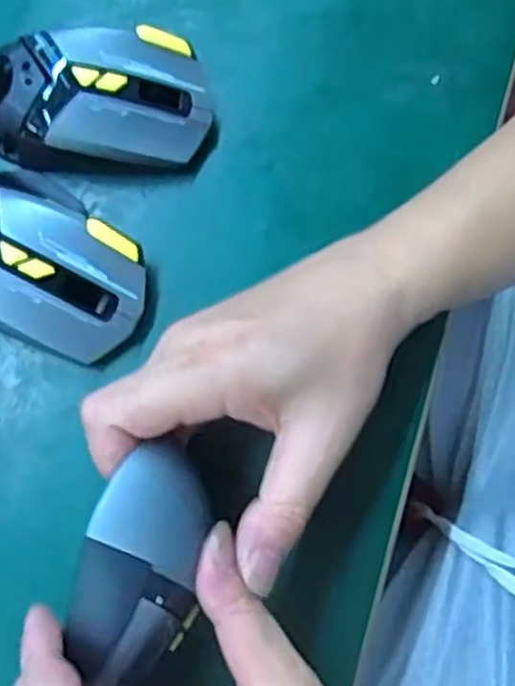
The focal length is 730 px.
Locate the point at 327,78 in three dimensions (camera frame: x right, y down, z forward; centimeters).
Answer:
(3.7, -13.9, 37.8)

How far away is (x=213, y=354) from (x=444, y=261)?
4.26 inches

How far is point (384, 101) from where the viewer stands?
37.5 cm

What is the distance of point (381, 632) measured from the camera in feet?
1.430

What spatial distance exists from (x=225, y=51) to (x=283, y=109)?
0.140 ft

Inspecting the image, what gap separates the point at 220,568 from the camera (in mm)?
272

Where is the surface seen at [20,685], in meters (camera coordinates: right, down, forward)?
(-0.082, 0.120, 0.259)

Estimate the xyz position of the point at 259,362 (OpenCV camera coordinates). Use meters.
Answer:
(0.001, 0.007, 0.272)

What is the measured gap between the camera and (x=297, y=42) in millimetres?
380

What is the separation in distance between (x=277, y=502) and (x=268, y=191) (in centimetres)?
16.6

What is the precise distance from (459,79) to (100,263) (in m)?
0.210

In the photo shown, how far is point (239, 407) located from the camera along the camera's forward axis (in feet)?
0.897

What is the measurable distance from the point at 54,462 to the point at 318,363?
14.7 centimetres

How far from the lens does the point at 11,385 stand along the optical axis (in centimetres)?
34.9

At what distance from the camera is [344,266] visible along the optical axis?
0.302 m

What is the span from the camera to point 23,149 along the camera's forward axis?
353 mm

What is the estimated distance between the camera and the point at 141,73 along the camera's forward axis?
0.343 metres
